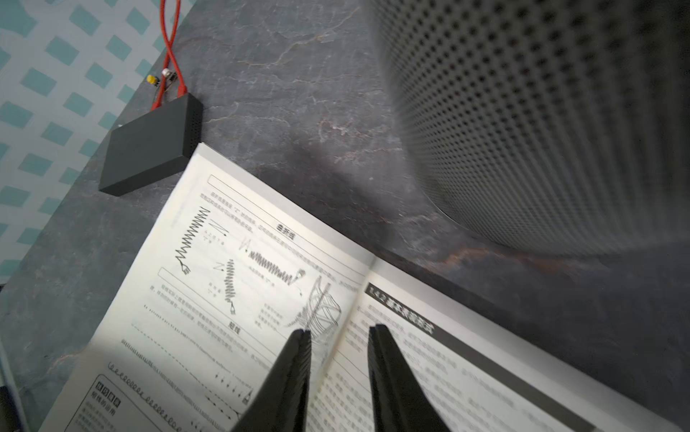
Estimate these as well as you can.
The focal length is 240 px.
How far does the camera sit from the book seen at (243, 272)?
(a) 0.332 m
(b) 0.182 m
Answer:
b
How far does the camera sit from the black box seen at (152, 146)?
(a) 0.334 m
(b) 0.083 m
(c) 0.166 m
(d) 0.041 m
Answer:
a
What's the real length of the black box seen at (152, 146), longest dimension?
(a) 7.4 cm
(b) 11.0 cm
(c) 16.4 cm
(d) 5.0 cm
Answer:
c
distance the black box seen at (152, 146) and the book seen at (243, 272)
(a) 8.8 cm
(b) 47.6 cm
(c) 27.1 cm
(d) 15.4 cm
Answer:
c
